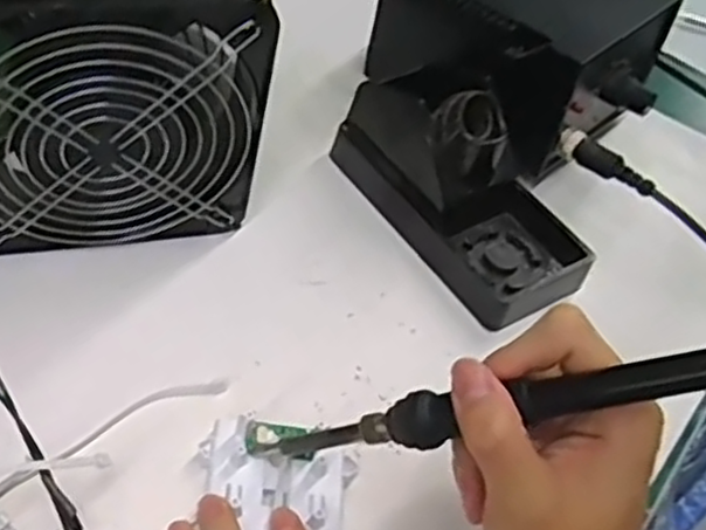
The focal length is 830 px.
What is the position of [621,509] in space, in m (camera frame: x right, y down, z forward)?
(0.094, 0.088, 0.305)

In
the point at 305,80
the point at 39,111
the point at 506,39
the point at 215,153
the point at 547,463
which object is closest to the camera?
the point at 547,463

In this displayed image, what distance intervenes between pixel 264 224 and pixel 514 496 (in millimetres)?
226

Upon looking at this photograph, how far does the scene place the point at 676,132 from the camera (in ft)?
1.904

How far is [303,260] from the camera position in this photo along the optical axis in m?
0.458

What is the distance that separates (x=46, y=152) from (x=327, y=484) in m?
0.194

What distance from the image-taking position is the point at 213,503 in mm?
333

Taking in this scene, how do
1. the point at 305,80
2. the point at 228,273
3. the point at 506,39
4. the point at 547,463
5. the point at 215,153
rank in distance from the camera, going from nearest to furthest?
the point at 547,463
the point at 215,153
the point at 228,273
the point at 506,39
the point at 305,80

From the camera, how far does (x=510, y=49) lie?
19.06 inches

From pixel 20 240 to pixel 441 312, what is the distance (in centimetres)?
22.3

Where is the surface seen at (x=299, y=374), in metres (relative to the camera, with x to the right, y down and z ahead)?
(-0.028, 0.055, 0.407)

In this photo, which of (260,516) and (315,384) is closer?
(260,516)

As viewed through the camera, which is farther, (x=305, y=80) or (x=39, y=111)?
(x=305, y=80)

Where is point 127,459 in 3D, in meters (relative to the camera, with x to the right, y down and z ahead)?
(-0.102, 0.087, 0.356)

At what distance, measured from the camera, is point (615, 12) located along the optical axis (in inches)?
19.45

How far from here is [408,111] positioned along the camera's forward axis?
451 mm

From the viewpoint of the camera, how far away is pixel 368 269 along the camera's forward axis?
46.1 cm

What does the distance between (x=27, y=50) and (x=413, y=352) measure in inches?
9.12

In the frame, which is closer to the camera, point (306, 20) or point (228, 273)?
point (228, 273)

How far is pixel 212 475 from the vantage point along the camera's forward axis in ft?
1.149

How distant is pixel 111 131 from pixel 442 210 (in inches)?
7.27

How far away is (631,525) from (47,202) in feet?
0.945

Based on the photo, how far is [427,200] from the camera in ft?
1.528
